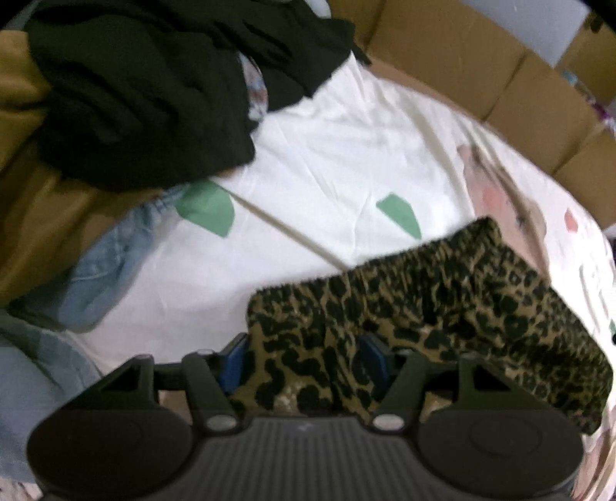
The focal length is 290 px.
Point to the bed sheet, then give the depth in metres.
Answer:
(327, 161), 0.278 metres

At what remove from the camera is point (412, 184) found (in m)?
0.29

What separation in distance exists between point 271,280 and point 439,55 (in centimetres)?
55.7

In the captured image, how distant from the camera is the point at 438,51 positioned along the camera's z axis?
0.40 m

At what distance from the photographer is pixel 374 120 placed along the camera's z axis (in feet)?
1.06

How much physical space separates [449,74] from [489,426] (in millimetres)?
628

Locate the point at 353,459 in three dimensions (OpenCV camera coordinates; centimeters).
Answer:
(0.9, 3.7, 4.8)

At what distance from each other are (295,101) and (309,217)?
0.16 m

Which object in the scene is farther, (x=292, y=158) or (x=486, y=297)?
(x=292, y=158)

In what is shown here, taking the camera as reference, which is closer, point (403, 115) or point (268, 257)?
point (268, 257)

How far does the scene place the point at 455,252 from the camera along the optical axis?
253 mm

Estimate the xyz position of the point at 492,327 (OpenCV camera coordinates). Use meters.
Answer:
(0.163, 0.048, 0.213)

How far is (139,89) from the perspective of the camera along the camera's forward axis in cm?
11.4

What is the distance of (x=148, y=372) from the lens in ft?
0.26

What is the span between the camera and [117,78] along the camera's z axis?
0.10 metres

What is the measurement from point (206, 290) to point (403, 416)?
17.6cm

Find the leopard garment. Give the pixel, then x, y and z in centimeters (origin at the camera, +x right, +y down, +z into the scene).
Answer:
(443,308), at (11.1, 2.9, 21.7)

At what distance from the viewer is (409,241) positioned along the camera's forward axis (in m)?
0.26
